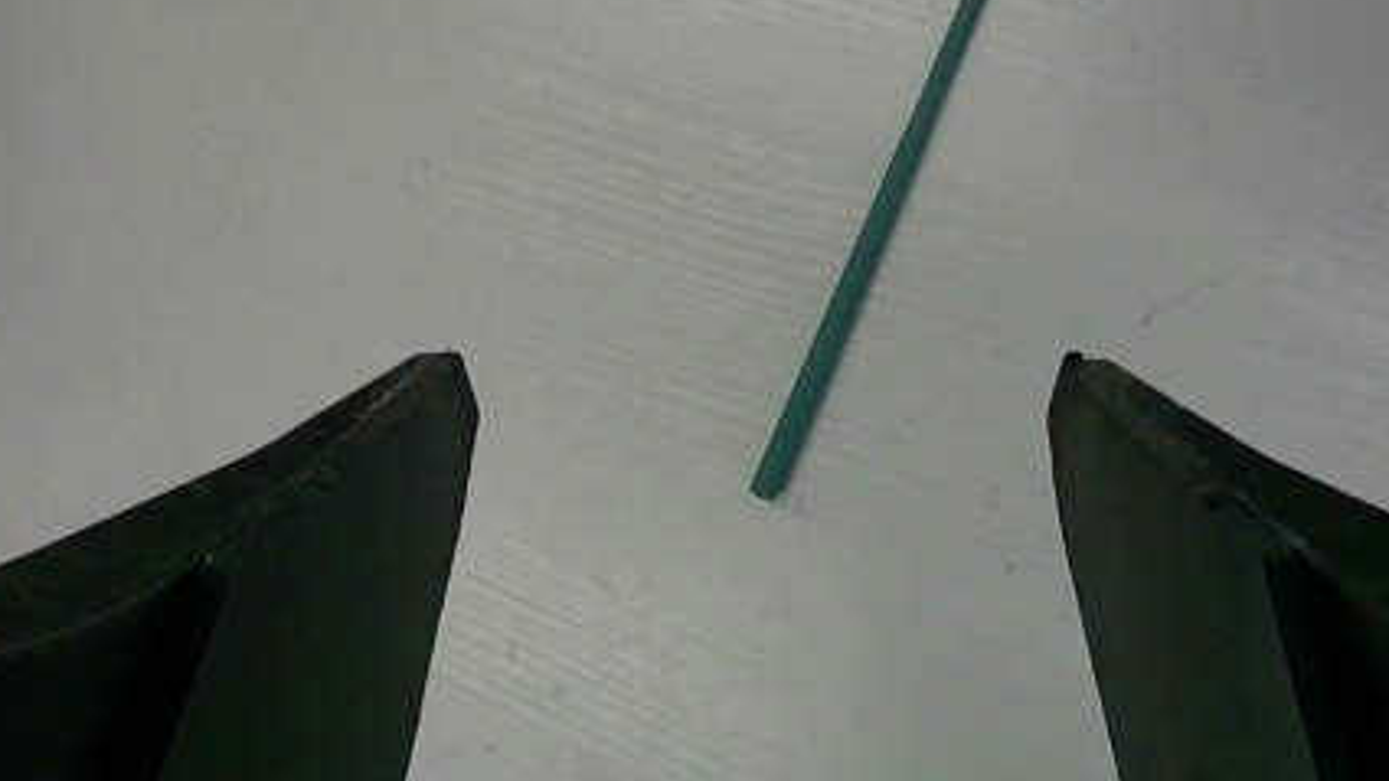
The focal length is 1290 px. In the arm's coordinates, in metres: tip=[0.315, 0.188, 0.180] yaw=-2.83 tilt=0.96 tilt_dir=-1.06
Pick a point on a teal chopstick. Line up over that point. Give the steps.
Teal chopstick: pixel (913, 145)
Where the gripper would land: (965, 343)
Offset right in the picture ≈ -0.012 m
Offset up in the picture ≈ 0.050 m
Picture right, in the arm's axes = (cos(yaw), sin(yaw)) = (cos(-2.83), sin(-2.83)) = (-0.952, -0.307)
Picture up, in the arm's axes = (-sin(yaw), cos(yaw)) = (0.307, -0.952)
Move = offset right × picture right + offset up × picture up = -0.012 × (-0.952, -0.307) + 0.050 × (0.307, -0.952) = (0.027, -0.044) m
Goal = tip + move = (0.315, 0.188) + (0.027, -0.044) = (0.342, 0.144) m
Length of the move = √(0.027² + (-0.044)²) = 0.052 m
Lined up before the move (within 0.02 m)? 0.052 ≥ 0.02, so no
